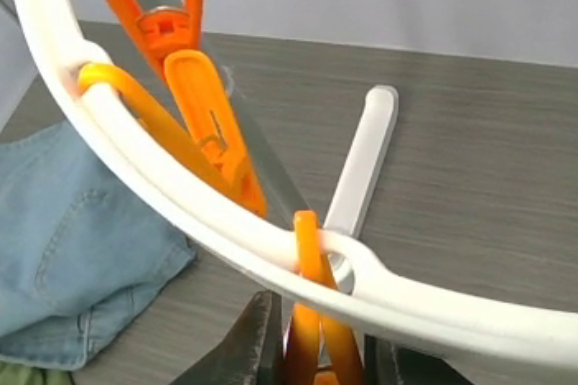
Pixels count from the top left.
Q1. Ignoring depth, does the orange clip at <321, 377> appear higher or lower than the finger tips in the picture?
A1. Lower.

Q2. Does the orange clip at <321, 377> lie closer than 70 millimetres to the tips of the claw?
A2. Yep.

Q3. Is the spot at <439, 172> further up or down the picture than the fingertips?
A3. Up.

